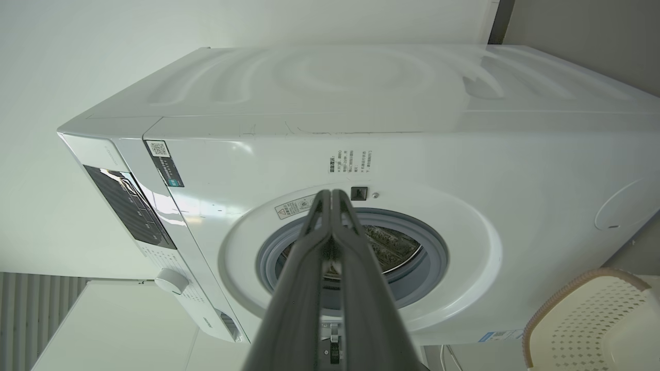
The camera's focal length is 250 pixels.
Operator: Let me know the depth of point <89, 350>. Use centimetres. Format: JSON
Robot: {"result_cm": 114.7}
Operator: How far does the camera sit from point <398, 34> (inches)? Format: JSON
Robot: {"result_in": 28.9}
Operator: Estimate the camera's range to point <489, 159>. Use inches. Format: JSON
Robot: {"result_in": 11.3}
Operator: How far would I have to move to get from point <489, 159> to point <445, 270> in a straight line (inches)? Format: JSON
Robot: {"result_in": 10.1}
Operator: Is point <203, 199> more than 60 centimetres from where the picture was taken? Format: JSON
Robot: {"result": false}
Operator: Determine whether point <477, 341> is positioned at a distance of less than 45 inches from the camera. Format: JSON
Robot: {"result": true}
